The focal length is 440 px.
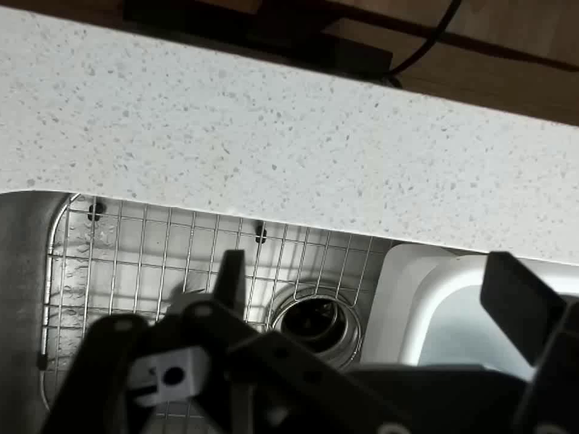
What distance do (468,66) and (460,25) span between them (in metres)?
0.125

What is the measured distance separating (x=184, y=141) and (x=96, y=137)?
52 millimetres

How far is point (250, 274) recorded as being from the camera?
555mm

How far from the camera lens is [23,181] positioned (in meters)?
0.263

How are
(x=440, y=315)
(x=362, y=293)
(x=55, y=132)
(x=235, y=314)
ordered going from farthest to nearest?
(x=362, y=293), (x=440, y=315), (x=55, y=132), (x=235, y=314)

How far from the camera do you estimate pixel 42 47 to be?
0.247m

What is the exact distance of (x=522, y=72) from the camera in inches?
56.19

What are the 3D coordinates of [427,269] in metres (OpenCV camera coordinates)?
(0.132, 0.051, 0.428)

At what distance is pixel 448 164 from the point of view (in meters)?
0.302

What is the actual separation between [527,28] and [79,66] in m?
1.499

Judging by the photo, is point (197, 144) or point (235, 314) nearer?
point (235, 314)

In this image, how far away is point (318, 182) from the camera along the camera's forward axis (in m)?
0.291

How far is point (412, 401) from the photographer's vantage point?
0.087 meters

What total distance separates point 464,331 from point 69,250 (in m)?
0.441

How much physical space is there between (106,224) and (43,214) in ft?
0.209

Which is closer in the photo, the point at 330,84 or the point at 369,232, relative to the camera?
the point at 330,84

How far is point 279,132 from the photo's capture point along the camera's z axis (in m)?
0.279

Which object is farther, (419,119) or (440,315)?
(440,315)

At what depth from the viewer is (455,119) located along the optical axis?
0.294 m

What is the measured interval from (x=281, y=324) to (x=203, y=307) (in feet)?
1.619

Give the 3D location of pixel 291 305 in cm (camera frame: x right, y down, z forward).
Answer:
(0.2, 11.6, 57.3)

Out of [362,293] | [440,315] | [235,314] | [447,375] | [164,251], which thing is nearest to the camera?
[447,375]

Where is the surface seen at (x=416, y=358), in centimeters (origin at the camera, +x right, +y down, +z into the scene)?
(11.3, 12.7, 39.7)
